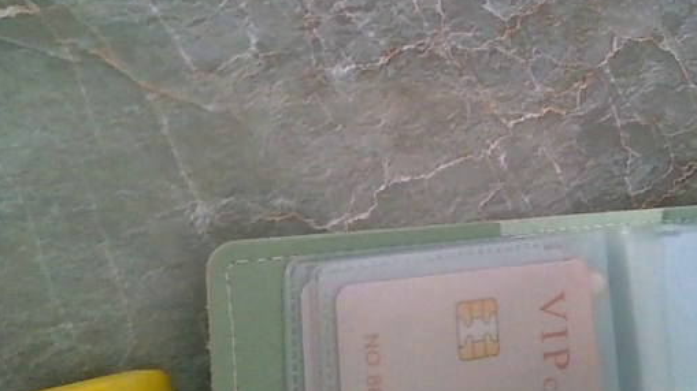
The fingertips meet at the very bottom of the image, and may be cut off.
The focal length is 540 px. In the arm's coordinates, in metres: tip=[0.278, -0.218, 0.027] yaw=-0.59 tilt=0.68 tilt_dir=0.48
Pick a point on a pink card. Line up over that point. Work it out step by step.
Pink card: at (462, 386)
Spot straight below the gripper: (418, 369)
Offset right in the image ≈ 0.010 m
Offset up in the image ≈ -0.004 m
Image right, in the arm's axes = (cos(yaw), sin(yaw)) = (cos(-0.59), sin(-0.59)) = (0.831, -0.556)
Image up, in the arm's axes = (-sin(yaw), cos(yaw)) = (0.556, 0.831)
Move = offset right × image right + offset up × image up = 0.010 × (0.831, -0.556) + (-0.004) × (0.556, 0.831) = (0.006, -0.009) m
New position = tip + move = (0.278, -0.218) + (0.006, -0.009) = (0.284, -0.227) m
Length of the move = √(0.006² + (-0.009)²) = 0.011 m
Lined up already (within 0.02 m)? 0.011 < 0.02, so yes
